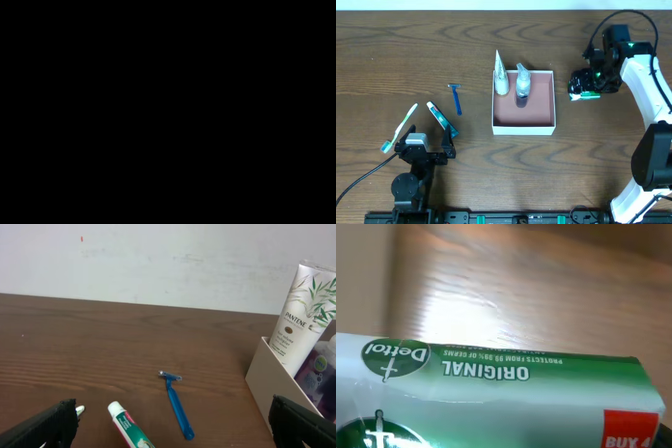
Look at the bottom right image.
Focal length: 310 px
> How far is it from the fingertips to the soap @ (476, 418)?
Approximately 3.4 centimetres
